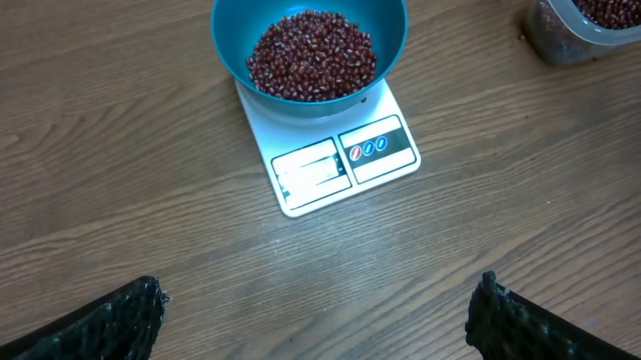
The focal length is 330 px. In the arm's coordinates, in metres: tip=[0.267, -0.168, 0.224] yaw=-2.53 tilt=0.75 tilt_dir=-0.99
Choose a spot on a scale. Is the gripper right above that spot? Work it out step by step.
Scale: at (335, 155)
Going straight down, the gripper lands at: (312, 283)
Gap right in the image: about 0.020 m
Gap up in the image: about 0.124 m
Image right, in the arm's axes = (cos(yaw), sin(yaw)) = (cos(-2.53), sin(-2.53)) = (-0.819, -0.574)
Image up, in the arm's axes = (-sin(yaw), cos(yaw)) = (0.574, -0.819)
Move = gap right * image right + gap up * image up = 0.020 * (-0.819, -0.574) + 0.124 * (0.574, -0.819) = (0.055, -0.113) m
Target = tip + move = (0.267, -0.168) + (0.055, -0.113) = (0.322, -0.281) m
Distance to move = sqrt(0.055^2 + (-0.113)^2) = 0.126 m
Lined up (within 0.02 m)? 0.126 >= 0.02, so no
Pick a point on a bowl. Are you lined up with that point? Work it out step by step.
Bowl: at (243, 18)
Going straight down, the gripper lands at: (312, 283)
Gap right in the image: about -0.072 m
Gap up in the image: about 0.244 m
Image right, in the arm's axes = (cos(yaw), sin(yaw)) = (cos(-2.53), sin(-2.53)) = (-0.819, -0.574)
Image up, in the arm's axes = (-sin(yaw), cos(yaw)) = (0.574, -0.819)
Move = gap right * image right + gap up * image up = -0.072 * (-0.819, -0.574) + 0.244 * (0.574, -0.819) = (0.199, -0.159) m
Target = tip + move = (0.267, -0.168) + (0.199, -0.159) = (0.466, -0.327) m
Distance to move = sqrt(0.199^2 + (-0.159)^2) = 0.255 m
Lined up (within 0.02 m)? 0.255 >= 0.02, so no
